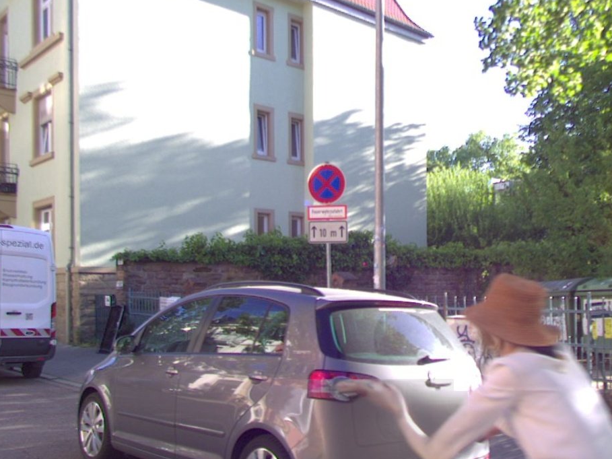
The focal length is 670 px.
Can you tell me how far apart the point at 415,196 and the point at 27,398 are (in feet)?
61.7

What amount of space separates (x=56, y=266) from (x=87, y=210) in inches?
250

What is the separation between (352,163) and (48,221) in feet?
33.3

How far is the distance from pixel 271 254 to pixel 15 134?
34.0ft

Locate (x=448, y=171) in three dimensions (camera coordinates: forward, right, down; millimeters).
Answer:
(30687, 6588, -2586)

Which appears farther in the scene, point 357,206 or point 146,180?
point 357,206

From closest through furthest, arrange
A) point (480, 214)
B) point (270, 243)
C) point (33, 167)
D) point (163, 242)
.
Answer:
point (163, 242)
point (270, 243)
point (33, 167)
point (480, 214)

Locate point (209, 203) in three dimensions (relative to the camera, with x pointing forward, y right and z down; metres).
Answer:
(21.27, -2.91, -0.76)

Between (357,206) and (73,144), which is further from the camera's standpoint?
(357,206)

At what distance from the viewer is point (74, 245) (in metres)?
19.0

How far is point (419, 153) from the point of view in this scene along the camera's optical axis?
26.9 m

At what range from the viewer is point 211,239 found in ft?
58.2

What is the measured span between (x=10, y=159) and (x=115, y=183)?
607cm

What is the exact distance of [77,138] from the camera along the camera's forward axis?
19.0 metres

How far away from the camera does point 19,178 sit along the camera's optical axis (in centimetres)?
2280

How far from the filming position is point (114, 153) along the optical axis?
19.6 meters

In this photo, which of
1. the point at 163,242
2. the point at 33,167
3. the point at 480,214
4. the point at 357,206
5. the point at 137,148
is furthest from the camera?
the point at 480,214

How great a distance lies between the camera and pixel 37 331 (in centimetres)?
1245

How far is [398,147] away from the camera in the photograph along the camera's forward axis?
26.1 metres

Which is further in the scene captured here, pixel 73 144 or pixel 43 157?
pixel 43 157

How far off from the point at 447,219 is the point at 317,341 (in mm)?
25918

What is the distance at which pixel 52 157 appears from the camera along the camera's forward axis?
20394mm

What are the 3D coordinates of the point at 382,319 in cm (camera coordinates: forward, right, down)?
(419, 49, 55)
